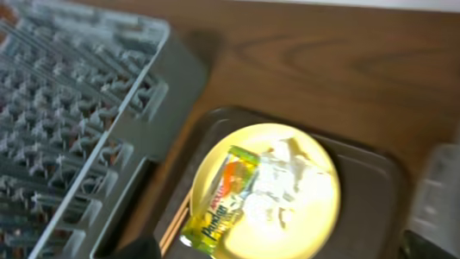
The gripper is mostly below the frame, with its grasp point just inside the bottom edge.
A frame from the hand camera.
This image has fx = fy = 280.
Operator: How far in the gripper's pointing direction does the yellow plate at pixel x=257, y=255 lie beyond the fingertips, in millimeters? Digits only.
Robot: 180
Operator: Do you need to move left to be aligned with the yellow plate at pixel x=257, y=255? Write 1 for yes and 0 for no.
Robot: 1
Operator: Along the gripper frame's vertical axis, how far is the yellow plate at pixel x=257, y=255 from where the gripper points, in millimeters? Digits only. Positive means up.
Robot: -175
